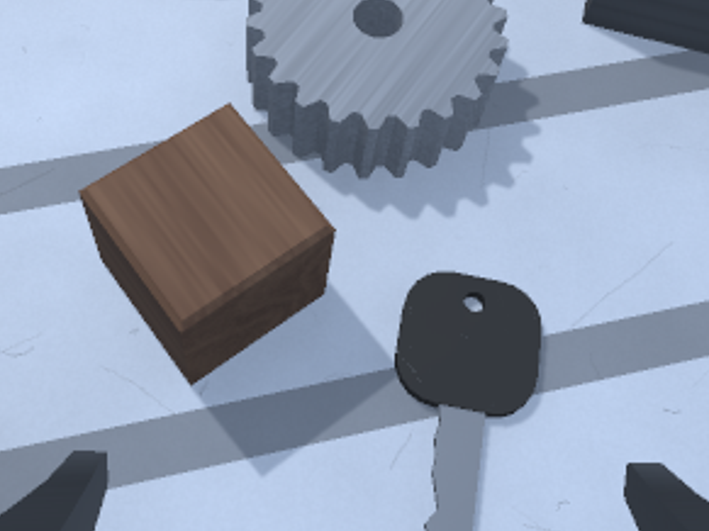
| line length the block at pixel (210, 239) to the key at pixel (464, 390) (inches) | 2.2 |
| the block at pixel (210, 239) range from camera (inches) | 6.3 |
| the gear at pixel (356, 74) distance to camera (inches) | 7.4 |
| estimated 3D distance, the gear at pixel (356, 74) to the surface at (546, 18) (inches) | 2.3 |
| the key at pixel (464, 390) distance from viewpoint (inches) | 7.2 |
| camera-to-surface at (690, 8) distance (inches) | 8.3 |
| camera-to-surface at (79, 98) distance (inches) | 8.0 |
